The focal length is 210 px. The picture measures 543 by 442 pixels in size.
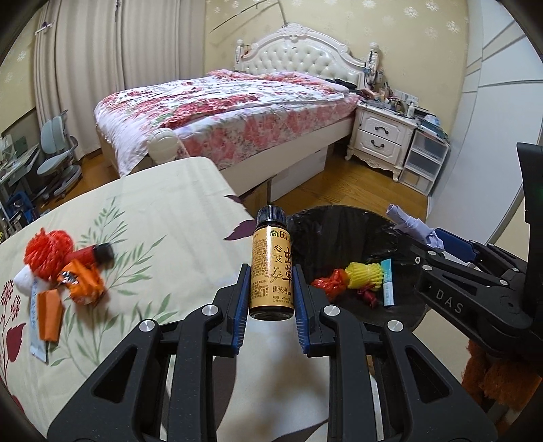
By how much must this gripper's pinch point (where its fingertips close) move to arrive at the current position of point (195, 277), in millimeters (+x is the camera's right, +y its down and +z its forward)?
(-71, 19, 52)

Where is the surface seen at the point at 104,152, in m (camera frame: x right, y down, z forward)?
(-1.743, -0.693, 1.572)

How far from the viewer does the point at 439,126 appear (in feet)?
3.90

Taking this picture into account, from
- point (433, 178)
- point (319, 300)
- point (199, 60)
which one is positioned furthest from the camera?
point (199, 60)

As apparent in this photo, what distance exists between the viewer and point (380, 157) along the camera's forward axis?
1.58m

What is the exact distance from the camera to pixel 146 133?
19.96 inches

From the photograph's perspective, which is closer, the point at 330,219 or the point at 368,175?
the point at 330,219

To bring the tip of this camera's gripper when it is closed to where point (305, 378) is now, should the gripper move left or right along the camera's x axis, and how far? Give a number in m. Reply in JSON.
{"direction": "right", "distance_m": 0.026}

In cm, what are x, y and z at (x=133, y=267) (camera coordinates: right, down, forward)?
(-14.5, 5.0, 18.0)

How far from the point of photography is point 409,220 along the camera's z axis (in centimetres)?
15.3

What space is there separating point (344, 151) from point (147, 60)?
271.1 centimetres

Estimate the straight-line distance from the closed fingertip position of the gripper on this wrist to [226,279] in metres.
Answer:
0.07

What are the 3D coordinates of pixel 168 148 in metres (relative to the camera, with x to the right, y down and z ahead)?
(-0.281, -0.194, 0.497)

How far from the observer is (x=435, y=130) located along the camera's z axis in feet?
3.82

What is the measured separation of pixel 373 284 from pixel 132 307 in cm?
36.2

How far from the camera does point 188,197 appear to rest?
0.27 meters

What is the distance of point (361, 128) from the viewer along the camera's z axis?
5.101 feet

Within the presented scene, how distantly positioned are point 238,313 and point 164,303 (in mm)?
119

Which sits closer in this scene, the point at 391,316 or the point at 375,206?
the point at 391,316

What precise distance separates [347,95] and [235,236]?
1651mm

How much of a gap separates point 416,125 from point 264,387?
5.959 feet

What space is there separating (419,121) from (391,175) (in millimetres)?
588

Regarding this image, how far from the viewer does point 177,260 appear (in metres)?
0.19

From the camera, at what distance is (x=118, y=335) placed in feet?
0.41

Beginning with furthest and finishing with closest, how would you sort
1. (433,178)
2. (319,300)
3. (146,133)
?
(433,178) → (146,133) → (319,300)

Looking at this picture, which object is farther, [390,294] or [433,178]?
[433,178]

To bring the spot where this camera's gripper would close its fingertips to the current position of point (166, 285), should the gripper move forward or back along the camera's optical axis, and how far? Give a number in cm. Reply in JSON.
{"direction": "forward", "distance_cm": 4.1}
